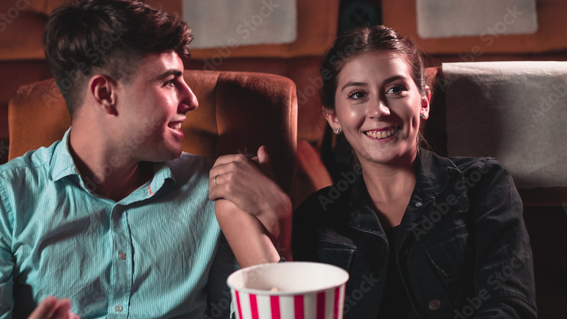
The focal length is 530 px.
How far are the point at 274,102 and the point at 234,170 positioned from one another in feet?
1.13

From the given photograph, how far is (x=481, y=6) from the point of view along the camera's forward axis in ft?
7.04

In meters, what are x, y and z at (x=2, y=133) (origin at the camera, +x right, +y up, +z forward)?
(-1.06, 0.10, 2.01)

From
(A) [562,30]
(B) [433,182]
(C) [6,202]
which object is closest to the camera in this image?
(C) [6,202]

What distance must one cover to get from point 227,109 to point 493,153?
0.68m

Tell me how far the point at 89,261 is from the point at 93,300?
0.24 feet

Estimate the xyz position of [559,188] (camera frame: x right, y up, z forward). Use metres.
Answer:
(0.70, -0.07, 1.37)

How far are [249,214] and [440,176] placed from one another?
45 centimetres

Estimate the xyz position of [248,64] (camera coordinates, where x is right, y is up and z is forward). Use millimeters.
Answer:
(-148, 398, 2233)

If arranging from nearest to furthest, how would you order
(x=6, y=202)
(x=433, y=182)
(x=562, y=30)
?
1. (x=6, y=202)
2. (x=433, y=182)
3. (x=562, y=30)

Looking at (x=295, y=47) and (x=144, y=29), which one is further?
(x=295, y=47)

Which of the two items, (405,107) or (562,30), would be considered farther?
(562,30)

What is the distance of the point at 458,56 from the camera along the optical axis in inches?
86.8

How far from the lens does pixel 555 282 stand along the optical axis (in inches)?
54.1

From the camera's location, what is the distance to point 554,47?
2139 millimetres

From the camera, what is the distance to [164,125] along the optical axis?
1.10 metres

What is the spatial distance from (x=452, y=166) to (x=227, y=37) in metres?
1.30

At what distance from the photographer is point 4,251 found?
3.22ft

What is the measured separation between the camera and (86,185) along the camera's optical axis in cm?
109

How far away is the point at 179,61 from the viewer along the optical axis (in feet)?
3.82

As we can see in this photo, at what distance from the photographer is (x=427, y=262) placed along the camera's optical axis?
111 centimetres

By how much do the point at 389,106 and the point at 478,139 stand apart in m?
0.32

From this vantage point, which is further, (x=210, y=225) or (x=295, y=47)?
(x=295, y=47)
